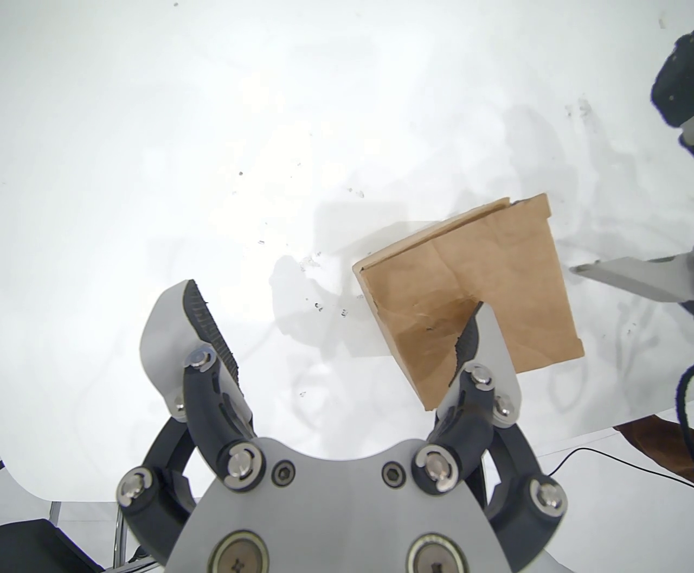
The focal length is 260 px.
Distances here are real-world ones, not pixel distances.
### need distance the spot at <474, 533> to the spot at <532, 44>
No need to be exact. Reply in plain English.
approx 30 centimeters

### need distance the spot at <487, 395> to the spot at <345, 103>
No need to be exact. Reply in plain English.
approx 21 centimeters

### need distance the spot at <180, 194> to the spot at <156, 408>
No need to be exact. Reply in plain English.
approx 18 centimeters

### What's the depth to the spot at <345, 103>? No need to be exact. Reply in plain English.
It's 19 centimeters away.

### From the camera's point of view, is the spot at <487, 395> or the spot at <156, 408> farther away? Reply in plain English.
Looks like the spot at <156, 408>.

